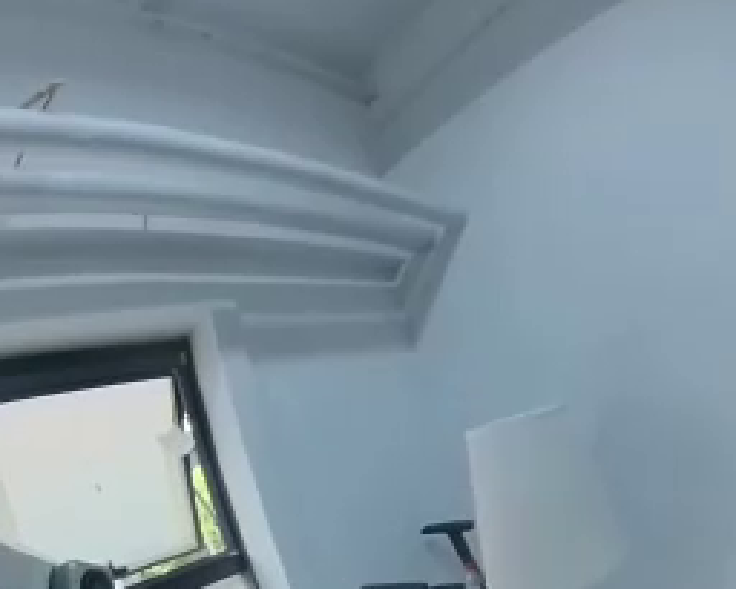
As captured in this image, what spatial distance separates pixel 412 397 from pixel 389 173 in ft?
3.91

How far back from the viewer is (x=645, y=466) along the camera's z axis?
127.9 cm

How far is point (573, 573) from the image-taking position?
303 mm

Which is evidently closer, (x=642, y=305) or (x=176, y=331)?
(x=642, y=305)

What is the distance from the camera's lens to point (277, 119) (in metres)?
2.20

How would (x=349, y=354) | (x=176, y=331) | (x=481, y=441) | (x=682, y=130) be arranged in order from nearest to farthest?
(x=481, y=441) → (x=682, y=130) → (x=176, y=331) → (x=349, y=354)

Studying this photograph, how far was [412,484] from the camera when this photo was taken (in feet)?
5.88

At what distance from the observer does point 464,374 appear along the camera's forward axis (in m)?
1.95

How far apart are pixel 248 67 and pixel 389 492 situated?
7.081 ft

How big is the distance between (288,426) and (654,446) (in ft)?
4.47

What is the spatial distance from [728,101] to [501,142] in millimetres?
901

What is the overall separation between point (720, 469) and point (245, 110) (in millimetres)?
2445

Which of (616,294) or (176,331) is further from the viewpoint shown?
(176,331)

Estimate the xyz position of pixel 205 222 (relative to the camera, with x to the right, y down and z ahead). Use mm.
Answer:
(-555, -261, 1557)

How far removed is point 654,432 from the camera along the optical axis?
127.9 centimetres

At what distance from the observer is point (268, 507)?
1363 millimetres

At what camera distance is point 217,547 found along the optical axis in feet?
5.04

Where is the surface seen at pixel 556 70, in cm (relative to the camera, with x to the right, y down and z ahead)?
(71.6, -95.7, 170.9)

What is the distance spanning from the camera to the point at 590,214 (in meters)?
1.55

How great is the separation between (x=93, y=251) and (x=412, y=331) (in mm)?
1416

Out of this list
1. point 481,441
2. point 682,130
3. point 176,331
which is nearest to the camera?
point 481,441

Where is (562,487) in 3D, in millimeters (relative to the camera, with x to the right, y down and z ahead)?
(177, 169, 344)
